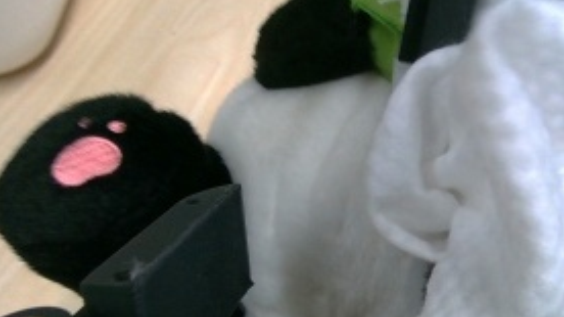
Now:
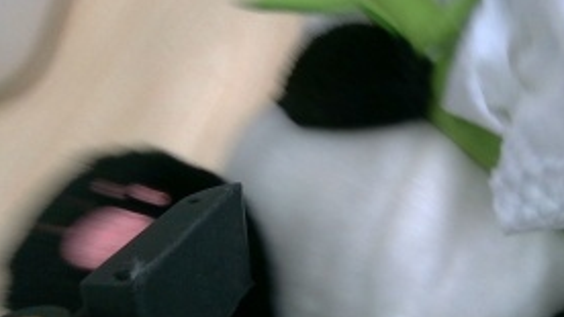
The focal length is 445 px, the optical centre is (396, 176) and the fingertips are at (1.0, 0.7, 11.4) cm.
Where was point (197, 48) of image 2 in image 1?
[199, 34]
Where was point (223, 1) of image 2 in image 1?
out of view
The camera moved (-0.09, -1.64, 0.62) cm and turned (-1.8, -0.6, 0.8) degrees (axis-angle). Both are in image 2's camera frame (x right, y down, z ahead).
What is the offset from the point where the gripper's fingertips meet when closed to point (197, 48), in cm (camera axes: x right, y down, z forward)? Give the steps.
In image 1: (199, 34)
Lens distortion: small
Without the rotation = (199, 34) rotated by (1.8, 0.6, -0.8) degrees = (200, 22)
Parallax in y = 22 - 48 = -26 px
Pixels from centre = 22 - 176 = -154 px
Depth = (focal length * move down - pixels from centre * move ahead) / parallax = (445 * (-1.64) - (-154) * 0.62) / (-26) = (-729.8 - (-95.48)) / (-26) = -634.32 / (-26) = 24.4 cm
Right of the camera = (x - centre x) * depth / focal length = (197 - 396) * 24.4 / 445 = -10.9 cm
Down from the camera = (y - centre y) * depth / focal length = (48 - 176) * 24.4 / 445 = -7.0 cm
Offset = (right, down, depth) - fingertips = (-10.9, -7.0, 24.4) - (1.0, 0.7, 11.4) = (-11.9, -7.7, 13.0) cm
If I closed now, would that point be between the fingertips? no
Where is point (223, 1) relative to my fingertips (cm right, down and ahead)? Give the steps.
In image 1: out of view, so can't triangulate
Depth by eye: about 25.2 cm
Right of the camera = (x - centre x) * depth / focal length = (223 - 396) * 25.2 / 445 = -9.8 cm
Down from the camera = (y - centre y) * depth / focal length = (1 - 176) * 25.2 / 445 = -9.9 cm
Offset = (right, down, depth) - fingertips = (-9.8, -9.9, 25.2) - (1.0, 0.7, 11.4) = (-10.8, -10.6, 13.8) cm
If I closed now, would that point be between the fingertips? no
